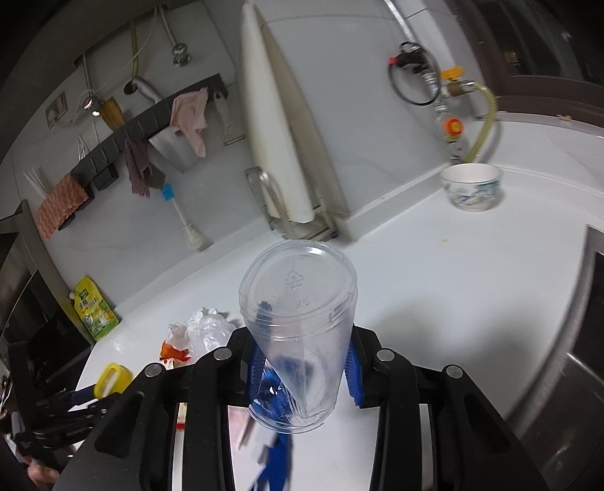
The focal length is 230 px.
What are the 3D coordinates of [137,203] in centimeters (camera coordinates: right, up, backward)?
(-41.5, 13.7, -46.2)

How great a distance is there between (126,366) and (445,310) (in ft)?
1.703

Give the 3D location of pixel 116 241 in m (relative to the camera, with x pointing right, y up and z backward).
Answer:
(-0.496, 0.043, -0.469)

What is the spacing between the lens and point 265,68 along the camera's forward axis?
0.239 metres

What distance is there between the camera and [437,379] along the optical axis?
2.63 inches

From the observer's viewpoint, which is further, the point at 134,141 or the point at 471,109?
the point at 134,141

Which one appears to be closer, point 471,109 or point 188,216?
point 471,109

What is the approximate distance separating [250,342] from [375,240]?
30.6cm

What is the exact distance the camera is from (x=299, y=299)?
9.3 cm

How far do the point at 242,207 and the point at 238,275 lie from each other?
20.4 cm

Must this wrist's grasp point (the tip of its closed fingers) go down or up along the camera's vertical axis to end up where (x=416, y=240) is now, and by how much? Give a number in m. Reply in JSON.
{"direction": "up", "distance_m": 0.062}

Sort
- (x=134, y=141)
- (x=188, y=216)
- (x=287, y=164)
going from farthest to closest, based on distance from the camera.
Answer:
(x=188, y=216) > (x=134, y=141) > (x=287, y=164)

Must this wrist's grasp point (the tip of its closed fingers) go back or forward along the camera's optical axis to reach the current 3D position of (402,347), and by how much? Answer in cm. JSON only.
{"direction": "forward", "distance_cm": 5.7}

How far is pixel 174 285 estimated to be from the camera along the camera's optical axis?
552 millimetres

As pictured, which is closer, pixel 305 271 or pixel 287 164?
pixel 305 271

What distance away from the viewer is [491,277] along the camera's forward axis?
194 millimetres

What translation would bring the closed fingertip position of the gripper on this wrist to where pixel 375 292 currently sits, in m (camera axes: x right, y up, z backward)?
(0.084, -0.005, -0.132)

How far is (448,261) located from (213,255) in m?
0.524

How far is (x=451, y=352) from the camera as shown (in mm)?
157

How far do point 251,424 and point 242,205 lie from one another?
19.56 inches

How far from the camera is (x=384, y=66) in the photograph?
0.299m

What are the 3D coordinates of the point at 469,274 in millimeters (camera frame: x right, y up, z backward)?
(189, -20, -215)

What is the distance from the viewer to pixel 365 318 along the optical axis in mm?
235

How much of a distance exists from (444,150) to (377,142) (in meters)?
0.197

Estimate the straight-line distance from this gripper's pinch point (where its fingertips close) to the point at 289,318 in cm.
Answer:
4.4

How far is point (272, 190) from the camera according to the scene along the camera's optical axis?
35.5 centimetres

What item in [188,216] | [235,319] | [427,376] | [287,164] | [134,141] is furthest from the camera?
[188,216]
